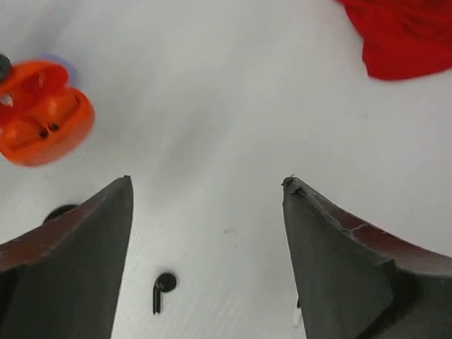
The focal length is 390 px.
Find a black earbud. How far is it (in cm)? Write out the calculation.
Location: (167, 281)
Endpoints: (153, 304), (171, 274)
Apparent span = sqrt((171 - 153)**2 + (304 - 274)**2) = 35 px
Physical span ~ 2.7 cm
Distance = focal length * physical span / apparent span = 390 * 2.7 / 35 = 30.1 cm
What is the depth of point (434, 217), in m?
0.317
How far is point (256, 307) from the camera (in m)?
0.303
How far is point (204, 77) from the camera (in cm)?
35.9
